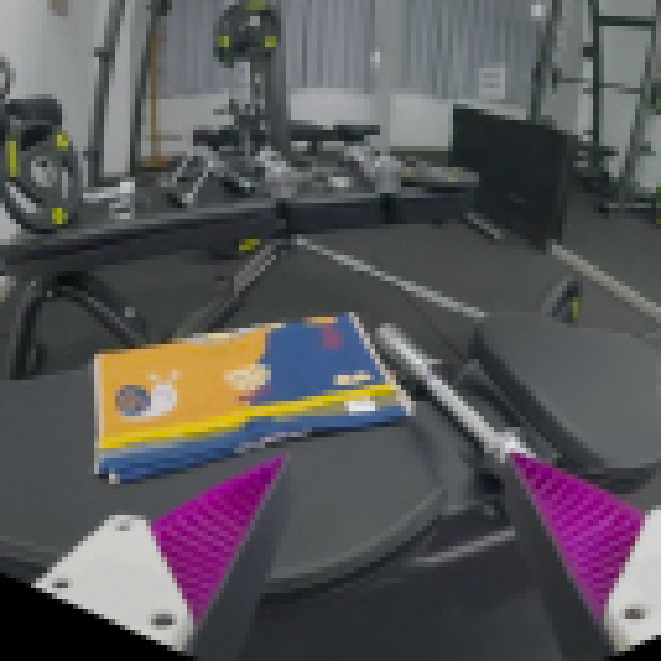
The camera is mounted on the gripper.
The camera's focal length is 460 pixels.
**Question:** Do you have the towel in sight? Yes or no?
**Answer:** Yes

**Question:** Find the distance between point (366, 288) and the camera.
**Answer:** 196 centimeters

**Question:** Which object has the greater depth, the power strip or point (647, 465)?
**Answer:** I don't see any power strip in this image.

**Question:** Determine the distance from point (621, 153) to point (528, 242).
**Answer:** 308 centimeters

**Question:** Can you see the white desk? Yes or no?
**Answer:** No

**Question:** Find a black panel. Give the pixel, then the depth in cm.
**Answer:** (512, 179), 255 centimeters

